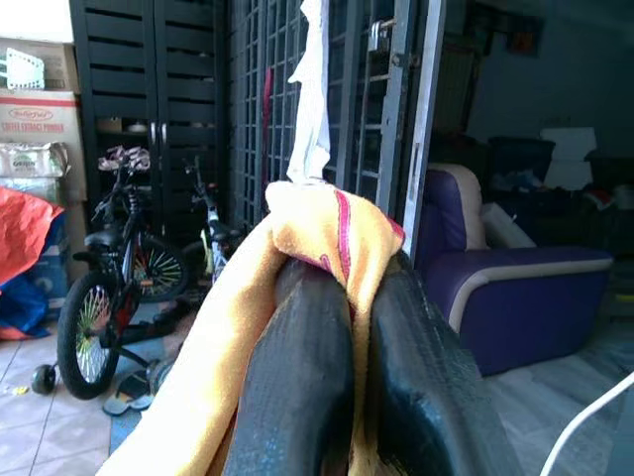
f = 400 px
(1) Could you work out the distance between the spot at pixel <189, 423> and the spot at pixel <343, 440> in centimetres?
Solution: ~4 centimetres
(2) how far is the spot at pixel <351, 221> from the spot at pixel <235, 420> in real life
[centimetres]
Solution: ~5 centimetres
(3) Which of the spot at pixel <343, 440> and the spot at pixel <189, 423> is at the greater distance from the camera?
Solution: the spot at pixel <189, 423>
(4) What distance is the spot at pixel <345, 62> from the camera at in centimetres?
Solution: ~118 centimetres
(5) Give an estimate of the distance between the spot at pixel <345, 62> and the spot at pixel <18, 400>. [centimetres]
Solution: ~159 centimetres
